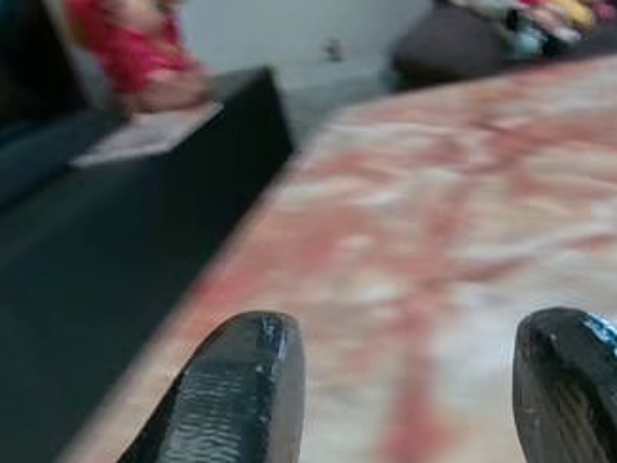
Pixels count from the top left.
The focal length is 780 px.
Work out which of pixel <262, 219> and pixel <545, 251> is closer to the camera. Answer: Pixel <545, 251>.
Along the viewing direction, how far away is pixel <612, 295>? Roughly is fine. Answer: 343 mm.
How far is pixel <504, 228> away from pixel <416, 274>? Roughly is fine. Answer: 62 mm.
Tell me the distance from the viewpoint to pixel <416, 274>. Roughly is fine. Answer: 416 mm.
